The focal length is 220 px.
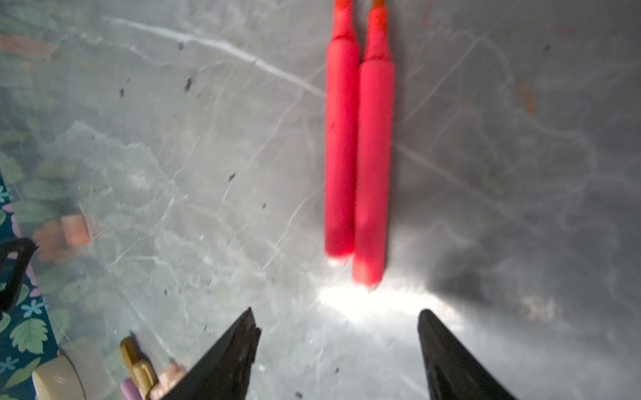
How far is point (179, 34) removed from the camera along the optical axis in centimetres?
16.1

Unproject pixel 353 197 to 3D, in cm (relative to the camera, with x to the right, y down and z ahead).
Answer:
(0.9, 0.2, 10.8)

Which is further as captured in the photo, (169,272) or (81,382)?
(81,382)

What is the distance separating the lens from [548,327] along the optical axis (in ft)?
0.299

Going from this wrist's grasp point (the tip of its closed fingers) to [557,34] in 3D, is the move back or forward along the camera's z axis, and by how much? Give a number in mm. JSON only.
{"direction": "back", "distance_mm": 17}

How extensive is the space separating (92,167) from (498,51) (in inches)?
15.17

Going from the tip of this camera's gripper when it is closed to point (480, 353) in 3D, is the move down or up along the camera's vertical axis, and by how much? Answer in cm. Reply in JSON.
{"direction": "down", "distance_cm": 1.9}

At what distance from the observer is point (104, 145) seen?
0.786 ft

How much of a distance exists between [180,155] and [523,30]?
0.725 ft

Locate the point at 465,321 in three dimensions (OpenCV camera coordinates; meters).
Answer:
(0.060, 0.056, 0.105)

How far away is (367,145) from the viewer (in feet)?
0.319

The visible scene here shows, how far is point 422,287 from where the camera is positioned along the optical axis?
111 millimetres

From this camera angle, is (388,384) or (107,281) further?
(107,281)

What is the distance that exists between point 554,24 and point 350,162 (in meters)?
0.085

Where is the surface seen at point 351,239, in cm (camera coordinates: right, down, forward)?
(0.8, 2.1, 11.1)

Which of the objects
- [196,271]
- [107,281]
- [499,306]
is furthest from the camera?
[107,281]

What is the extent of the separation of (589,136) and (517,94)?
26 mm

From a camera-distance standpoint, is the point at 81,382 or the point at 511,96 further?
the point at 81,382

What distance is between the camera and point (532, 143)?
0.085 metres

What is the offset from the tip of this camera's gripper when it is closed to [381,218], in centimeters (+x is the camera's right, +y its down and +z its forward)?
(2.2, -4.0, 0.9)

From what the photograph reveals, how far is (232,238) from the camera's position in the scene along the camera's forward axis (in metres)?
0.170

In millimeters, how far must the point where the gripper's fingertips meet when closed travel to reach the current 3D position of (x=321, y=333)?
62

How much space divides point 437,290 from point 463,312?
0.014 meters

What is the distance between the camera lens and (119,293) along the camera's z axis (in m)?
0.285

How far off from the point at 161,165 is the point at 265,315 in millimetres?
152

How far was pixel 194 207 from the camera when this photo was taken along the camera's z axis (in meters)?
0.185

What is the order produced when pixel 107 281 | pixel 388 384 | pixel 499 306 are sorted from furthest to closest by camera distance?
pixel 107 281 > pixel 388 384 > pixel 499 306
